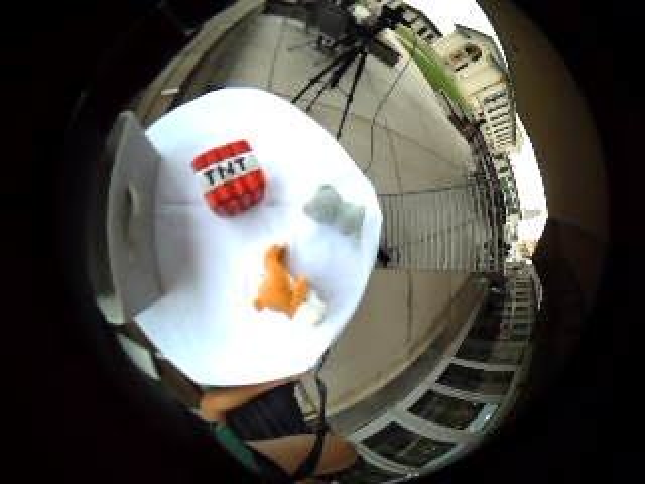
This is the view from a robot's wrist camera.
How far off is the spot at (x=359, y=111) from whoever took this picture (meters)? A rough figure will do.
Roughly 1.82m.
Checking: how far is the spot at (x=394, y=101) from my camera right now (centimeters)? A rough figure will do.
Roughly 237cm.
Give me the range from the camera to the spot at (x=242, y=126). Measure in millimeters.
Roughly 316mm.
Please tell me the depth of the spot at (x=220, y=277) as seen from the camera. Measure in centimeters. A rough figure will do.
Roughly 28cm.
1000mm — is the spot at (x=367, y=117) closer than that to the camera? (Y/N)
N.
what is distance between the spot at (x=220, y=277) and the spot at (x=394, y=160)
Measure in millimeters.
Roughly 2520mm.
